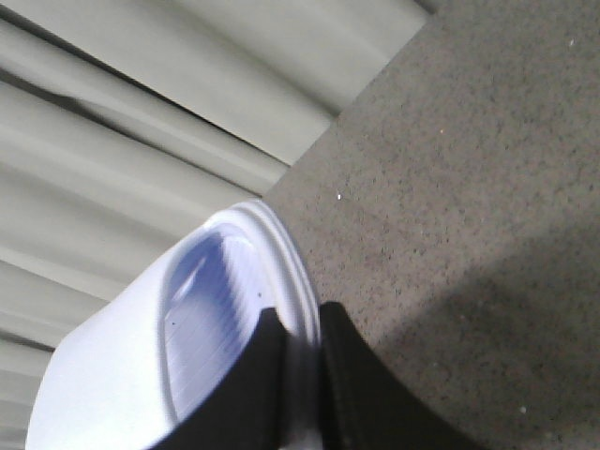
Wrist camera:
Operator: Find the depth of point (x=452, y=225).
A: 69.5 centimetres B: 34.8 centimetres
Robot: B
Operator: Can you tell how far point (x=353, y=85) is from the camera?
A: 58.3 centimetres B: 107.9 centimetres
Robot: A
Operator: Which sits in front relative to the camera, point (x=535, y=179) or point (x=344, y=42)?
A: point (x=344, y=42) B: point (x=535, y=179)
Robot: B
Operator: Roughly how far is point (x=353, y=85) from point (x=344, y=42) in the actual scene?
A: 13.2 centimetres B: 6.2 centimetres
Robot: B
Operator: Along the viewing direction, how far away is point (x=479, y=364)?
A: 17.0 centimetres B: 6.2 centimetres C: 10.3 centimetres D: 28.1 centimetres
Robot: D
